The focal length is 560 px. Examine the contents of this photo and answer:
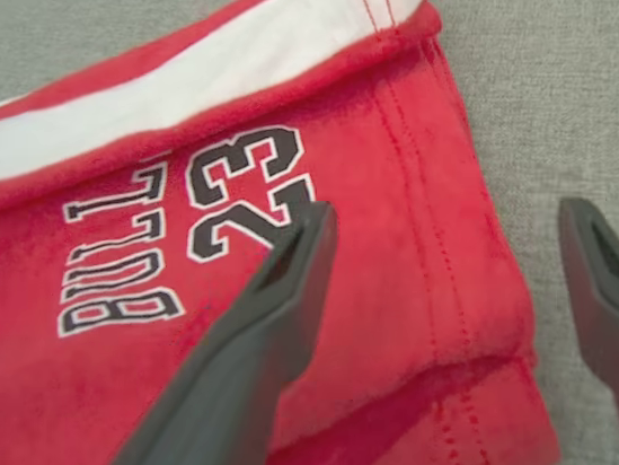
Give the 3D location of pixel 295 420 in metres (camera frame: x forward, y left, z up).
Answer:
(0.108, 0.002, -0.034)

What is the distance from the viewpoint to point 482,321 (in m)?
0.102

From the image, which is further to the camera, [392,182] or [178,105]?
[178,105]

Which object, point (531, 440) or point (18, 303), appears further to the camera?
point (18, 303)

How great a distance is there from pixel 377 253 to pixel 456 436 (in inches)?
1.53

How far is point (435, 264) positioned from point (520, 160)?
4.0cm

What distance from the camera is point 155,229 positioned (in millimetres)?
146

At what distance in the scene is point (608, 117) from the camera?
0.127m

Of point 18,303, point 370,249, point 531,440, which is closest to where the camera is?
point 531,440

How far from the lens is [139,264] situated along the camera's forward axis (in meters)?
0.141

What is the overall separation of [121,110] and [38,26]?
114 mm

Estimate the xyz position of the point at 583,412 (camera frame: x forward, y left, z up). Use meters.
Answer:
(0.100, -0.051, -0.034)

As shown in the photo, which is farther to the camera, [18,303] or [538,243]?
[18,303]

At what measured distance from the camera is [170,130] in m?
0.148

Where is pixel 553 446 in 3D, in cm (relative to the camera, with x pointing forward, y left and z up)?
(9.8, -4.4, -3.9)

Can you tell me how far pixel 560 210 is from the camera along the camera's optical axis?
101mm

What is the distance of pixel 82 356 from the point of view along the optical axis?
0.418ft

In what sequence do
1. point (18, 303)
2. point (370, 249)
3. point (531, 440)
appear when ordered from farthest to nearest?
point (18, 303) → point (370, 249) → point (531, 440)

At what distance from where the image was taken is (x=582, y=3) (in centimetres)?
15.1

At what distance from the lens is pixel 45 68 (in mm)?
217

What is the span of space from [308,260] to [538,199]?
0.202 feet

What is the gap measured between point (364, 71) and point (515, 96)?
0.136ft

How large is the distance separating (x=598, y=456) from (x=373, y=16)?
0.360ft
